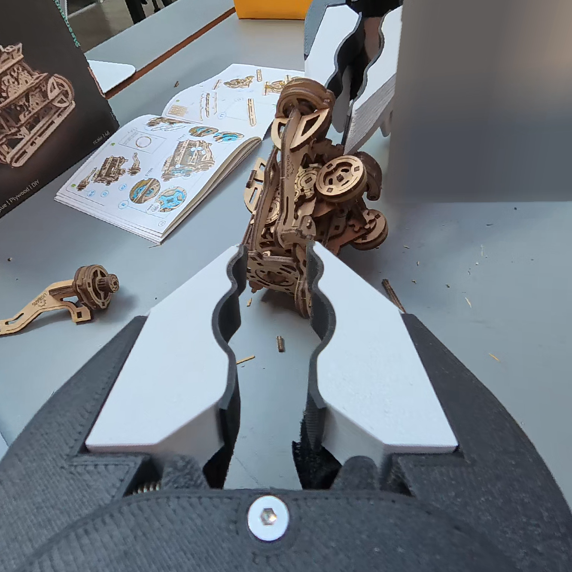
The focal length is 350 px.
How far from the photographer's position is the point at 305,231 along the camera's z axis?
0.17 m

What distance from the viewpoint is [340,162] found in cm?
18.2

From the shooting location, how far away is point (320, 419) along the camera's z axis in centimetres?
7.3

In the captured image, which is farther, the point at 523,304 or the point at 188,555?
the point at 523,304

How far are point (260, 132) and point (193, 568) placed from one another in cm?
35.7

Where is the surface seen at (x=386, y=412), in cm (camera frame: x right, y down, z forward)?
(2.0, 2.5, 7.0)

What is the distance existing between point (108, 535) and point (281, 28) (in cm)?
64.2

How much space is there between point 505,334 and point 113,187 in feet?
1.07

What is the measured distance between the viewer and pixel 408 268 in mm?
233

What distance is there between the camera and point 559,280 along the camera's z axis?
0.22 meters

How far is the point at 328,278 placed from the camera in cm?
10.9

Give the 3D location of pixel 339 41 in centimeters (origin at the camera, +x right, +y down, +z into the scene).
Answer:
(3.2, -15.1, 20.8)

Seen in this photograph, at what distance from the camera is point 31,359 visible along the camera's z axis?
0.22 meters

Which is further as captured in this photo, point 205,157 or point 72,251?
point 205,157

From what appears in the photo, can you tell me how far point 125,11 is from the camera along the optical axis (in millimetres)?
3398

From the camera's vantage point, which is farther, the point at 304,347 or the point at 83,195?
the point at 83,195

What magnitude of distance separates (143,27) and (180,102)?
359mm

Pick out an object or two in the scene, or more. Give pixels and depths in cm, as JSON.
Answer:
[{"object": "grey table", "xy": [536, 356], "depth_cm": 19.0}, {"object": "open instruction booklet", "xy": [156, 168], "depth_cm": 31.5}, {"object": "wooden model", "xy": [295, 186], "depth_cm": 17.2}]
